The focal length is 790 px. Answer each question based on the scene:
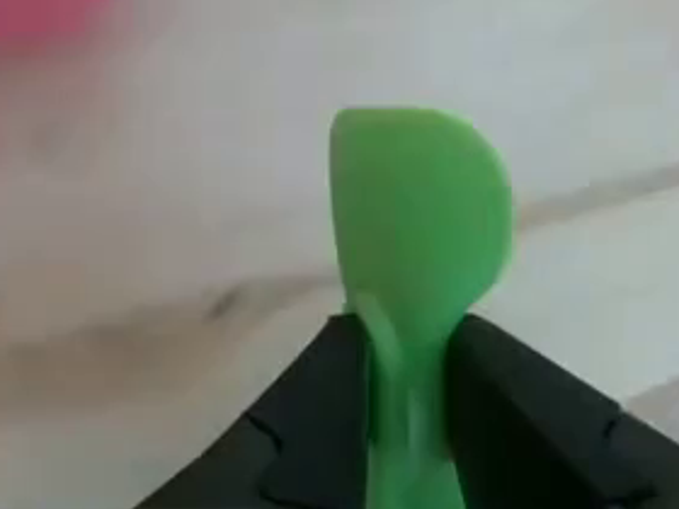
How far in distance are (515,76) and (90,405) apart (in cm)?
11.0

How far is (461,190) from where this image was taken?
0.335ft

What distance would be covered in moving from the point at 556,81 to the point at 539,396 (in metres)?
0.112

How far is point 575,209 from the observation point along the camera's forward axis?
0.176 metres

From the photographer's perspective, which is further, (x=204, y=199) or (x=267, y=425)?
(x=204, y=199)

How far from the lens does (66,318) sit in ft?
0.453

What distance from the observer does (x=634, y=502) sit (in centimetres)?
6.0

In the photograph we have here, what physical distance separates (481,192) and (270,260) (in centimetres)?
5.9

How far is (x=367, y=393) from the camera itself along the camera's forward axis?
8.8cm

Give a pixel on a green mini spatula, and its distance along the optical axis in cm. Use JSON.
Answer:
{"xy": [420, 221], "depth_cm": 10.2}

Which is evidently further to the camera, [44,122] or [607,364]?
[607,364]

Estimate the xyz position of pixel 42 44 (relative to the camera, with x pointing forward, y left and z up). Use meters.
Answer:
(0.136, 0.053, 0.037)

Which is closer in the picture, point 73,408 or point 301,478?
point 301,478

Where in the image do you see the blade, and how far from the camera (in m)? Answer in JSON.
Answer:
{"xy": [396, 338], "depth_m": 0.103}

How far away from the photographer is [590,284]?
0.584ft

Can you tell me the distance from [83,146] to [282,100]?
0.126ft

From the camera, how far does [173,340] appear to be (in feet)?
0.475

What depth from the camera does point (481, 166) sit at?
10.3 centimetres

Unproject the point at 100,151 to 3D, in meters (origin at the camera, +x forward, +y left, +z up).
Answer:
(0.139, 0.043, 0.019)
